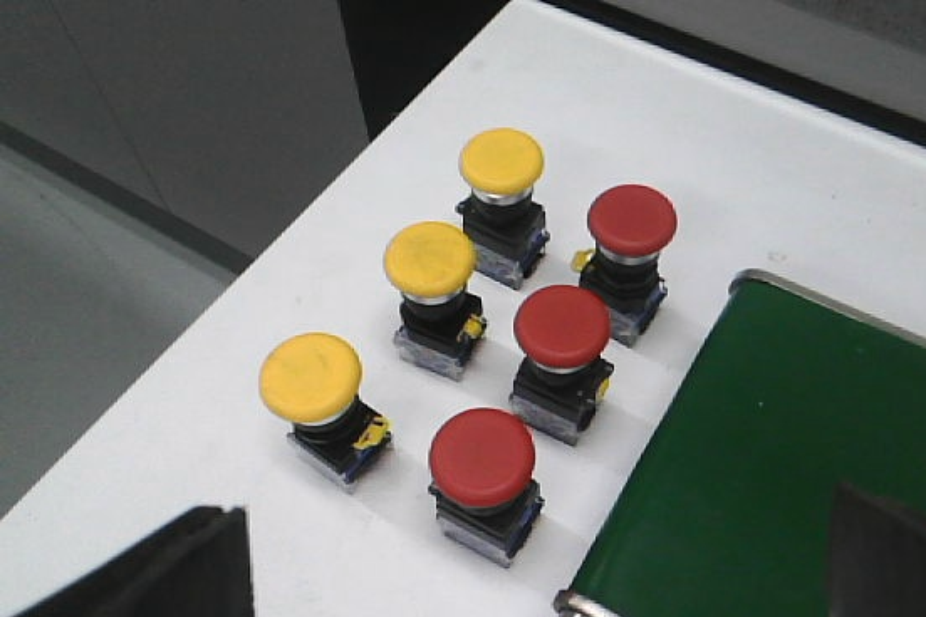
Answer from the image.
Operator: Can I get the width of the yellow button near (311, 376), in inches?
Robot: I'd estimate 1.4 in.
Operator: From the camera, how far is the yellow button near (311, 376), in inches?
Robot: It's roughly 12.1 in from the lens.
